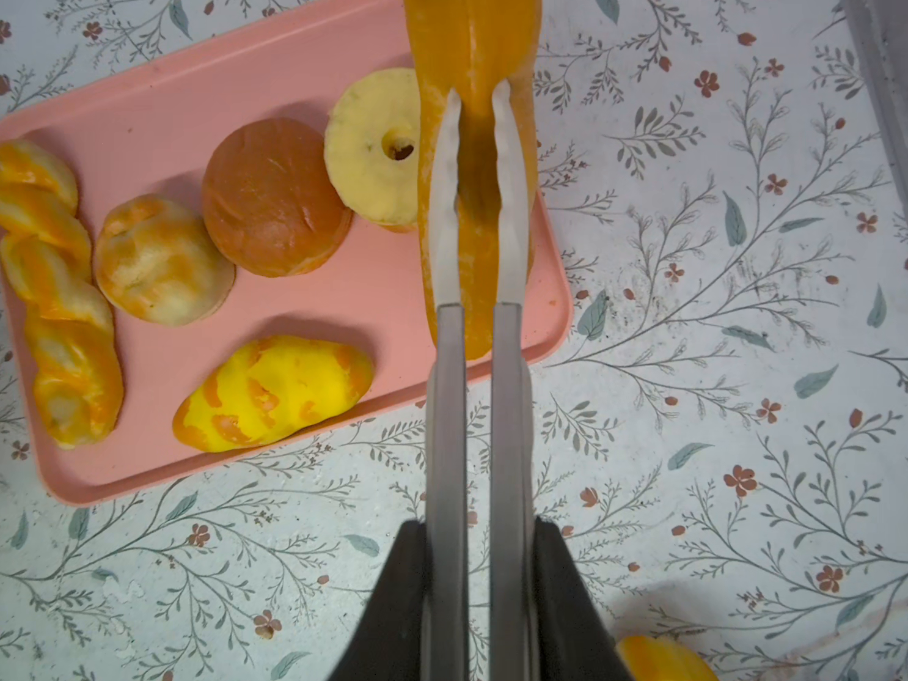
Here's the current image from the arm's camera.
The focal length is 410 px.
Input: Name the side of the yellow loaf near column 43, row 250 where the brown bun near column 275, row 211 isn't, right or left.
Output: Left
Input: Imagine arms parked at each side of the frame. Which arm, left or right, would need to stretch more to reach the brown bun near column 275, row 211?
Output: Right
Input: In standard image coordinates, is the x value of the yellow loaf near column 43, row 250 greater than half the image width?
Output: No
